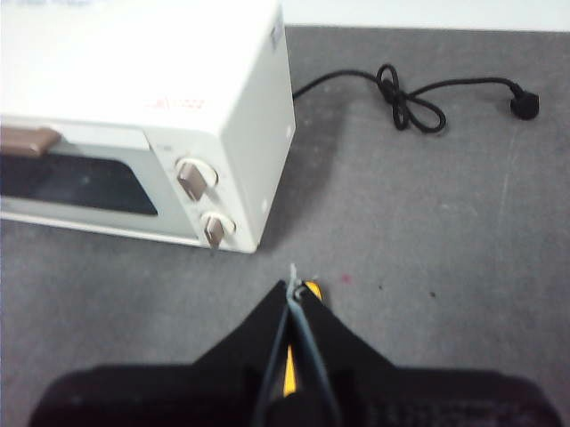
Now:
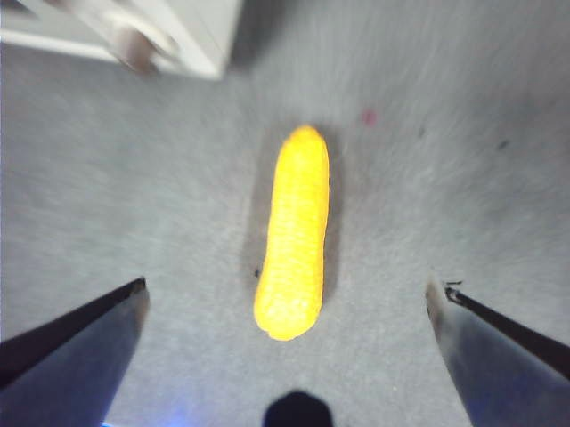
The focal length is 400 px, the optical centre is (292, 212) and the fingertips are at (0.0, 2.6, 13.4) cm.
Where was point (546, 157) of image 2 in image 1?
[461, 302]
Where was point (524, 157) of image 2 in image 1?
[446, 302]
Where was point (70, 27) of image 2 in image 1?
[178, 223]
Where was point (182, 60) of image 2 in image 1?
[234, 241]
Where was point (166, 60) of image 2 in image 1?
[225, 242]
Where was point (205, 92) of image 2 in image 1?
[241, 265]
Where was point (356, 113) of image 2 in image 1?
[338, 277]
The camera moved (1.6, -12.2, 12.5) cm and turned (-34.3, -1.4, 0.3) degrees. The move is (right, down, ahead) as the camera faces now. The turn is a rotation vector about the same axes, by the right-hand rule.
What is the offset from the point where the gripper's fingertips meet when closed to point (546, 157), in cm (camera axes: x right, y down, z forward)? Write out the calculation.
Same point in image 1: (461, 302)
Lens distortion: small
Corrected for the turn = (461, 302) rotated by (34.3, 1.4, -0.3) degrees = (482, 52)
Disparity in y = 52 − 157 = -105 px
Pixels from centre = 52 − 212 = -160 px
Depth = (focal length × move down − pixels from centre × move ahead) / disparity = (400 × (-12.2) − (-160) × 12.5) / (-105) = (-4880 − (-2000)) / (-105) = -2880 / (-105) = 27.4 cm
Right of the camera = (x − centre x) × depth / focal length = (546 − 292) × 27.4 / 400 = 17.4 cm
Down from the camera = (y − centre y) × depth / focal length = (157 − 212) × 27.4 / 400 = -3.8 cm
From the fingertips = (right, down, depth) − fingertips = (17.4, -3.8, 27.4) − (0.0, 2.6, 13.4) = (17.4, -6.4, 14.0) cm
Between the fingers? no
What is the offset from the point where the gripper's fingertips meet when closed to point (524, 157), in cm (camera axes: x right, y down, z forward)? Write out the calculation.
Same point in image 1: (446, 302)
Lens distortion: small
Corrected for the turn = (446, 302) rotated by (34.3, 1.4, -0.3) degrees = (465, 52)
Disparity in y = 52 − 157 = -105 px
Pixels from centre = 52 − 212 = -160 px
Depth = (focal length × move down − pixels from centre × move ahead) / disparity = (400 × (-12.2) − (-160) × 12.5) / (-105) = (-4880 − (-2000)) / (-105) = -2880 / (-105) = 27.4 cm
Right of the camera ≈ 15.7 cm
Down from the camera ≈ -3.7 cm
From the fingertips = (right, down, depth) − fingertips = (15.7, -3.7, 27.4) − (0.0, 2.6, 13.4) = (15.7, -6.3, 14.0) cm
Between the fingers? no
